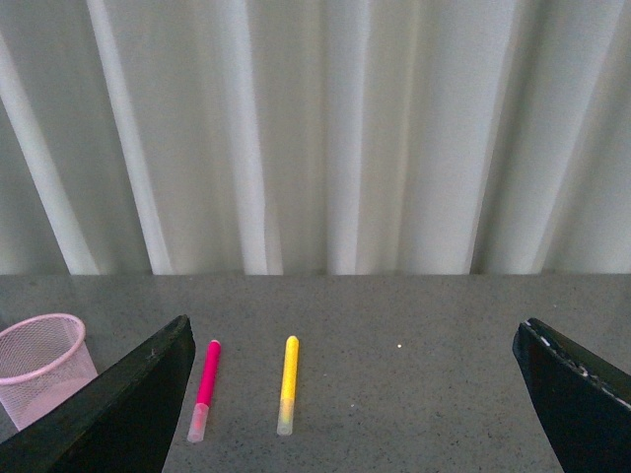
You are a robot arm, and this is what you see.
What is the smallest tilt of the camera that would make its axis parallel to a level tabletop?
28°
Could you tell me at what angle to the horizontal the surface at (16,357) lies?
66°
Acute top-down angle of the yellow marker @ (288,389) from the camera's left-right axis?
89°
